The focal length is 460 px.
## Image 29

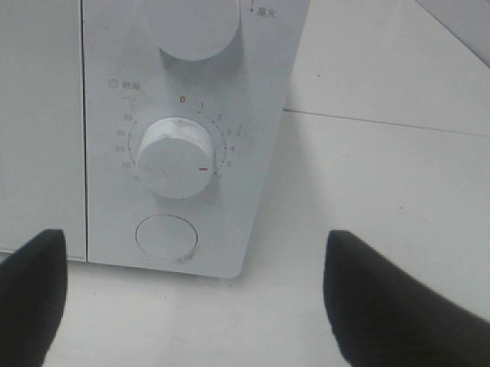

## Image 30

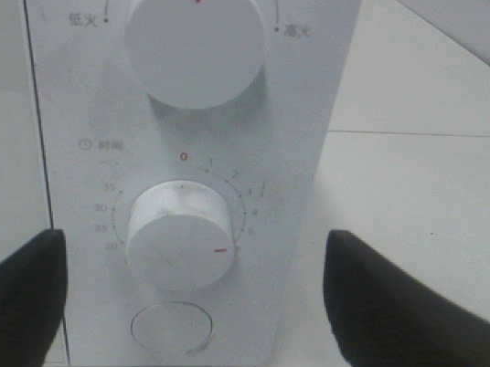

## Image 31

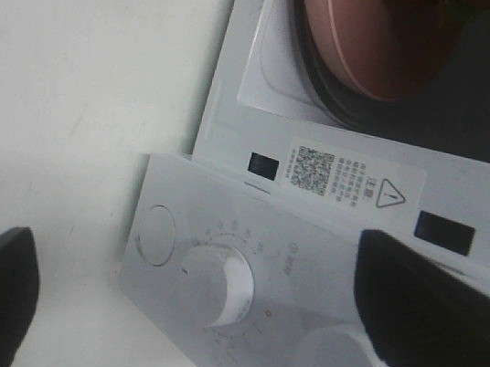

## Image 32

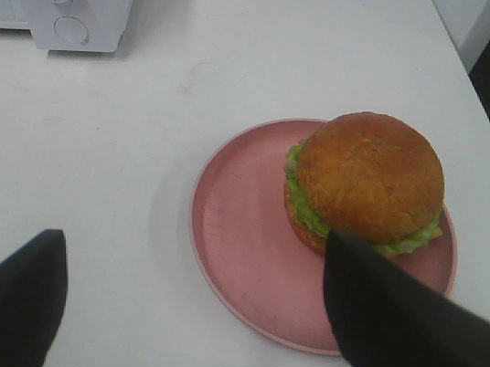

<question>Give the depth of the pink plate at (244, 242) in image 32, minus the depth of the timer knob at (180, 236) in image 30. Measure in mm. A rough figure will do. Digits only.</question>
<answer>222</answer>
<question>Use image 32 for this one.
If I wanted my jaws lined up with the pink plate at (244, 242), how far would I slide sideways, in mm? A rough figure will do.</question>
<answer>42 to the right</answer>
